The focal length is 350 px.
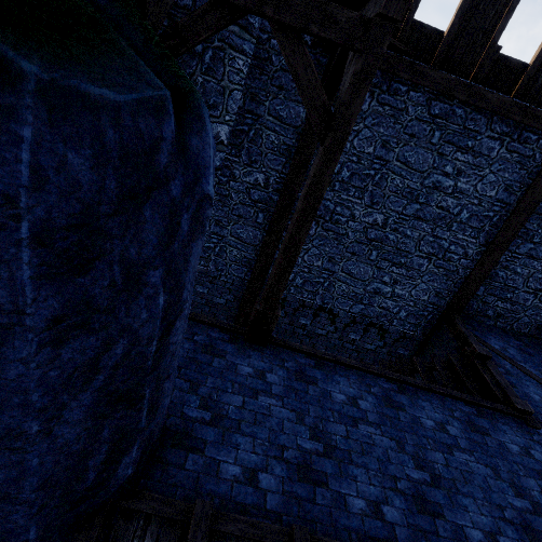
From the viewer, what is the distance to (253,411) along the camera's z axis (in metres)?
4.69

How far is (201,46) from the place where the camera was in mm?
5233

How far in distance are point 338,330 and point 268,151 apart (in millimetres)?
5315

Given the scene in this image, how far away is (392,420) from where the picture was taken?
5410mm

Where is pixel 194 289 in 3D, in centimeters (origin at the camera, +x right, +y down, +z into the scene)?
(-210, 50, 947)

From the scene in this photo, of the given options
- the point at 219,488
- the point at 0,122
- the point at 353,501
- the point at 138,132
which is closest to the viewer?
the point at 0,122

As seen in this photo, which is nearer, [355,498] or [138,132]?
[138,132]

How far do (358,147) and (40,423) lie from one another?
7.22 m

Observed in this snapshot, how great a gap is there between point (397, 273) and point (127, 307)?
24.7 feet

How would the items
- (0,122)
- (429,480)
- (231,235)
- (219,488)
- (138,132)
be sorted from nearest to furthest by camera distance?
(0,122)
(138,132)
(219,488)
(429,480)
(231,235)

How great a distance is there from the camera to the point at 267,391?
5060 millimetres

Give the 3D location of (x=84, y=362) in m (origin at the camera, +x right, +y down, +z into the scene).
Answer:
(-1.48, 0.72, 2.75)

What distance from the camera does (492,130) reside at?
7.22m

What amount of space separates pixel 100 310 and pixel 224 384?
2.59 metres

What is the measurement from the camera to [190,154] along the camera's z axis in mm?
3271

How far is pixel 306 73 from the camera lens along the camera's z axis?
3.88 metres

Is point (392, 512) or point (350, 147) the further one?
point (350, 147)

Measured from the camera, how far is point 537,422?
647cm

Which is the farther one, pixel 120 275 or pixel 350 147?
pixel 350 147

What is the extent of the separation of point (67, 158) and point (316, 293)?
25.1 feet

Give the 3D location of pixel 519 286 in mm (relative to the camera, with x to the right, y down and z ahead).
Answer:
(6341, 375, 9009)

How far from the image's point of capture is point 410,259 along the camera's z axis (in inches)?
345

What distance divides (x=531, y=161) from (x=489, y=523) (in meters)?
6.91
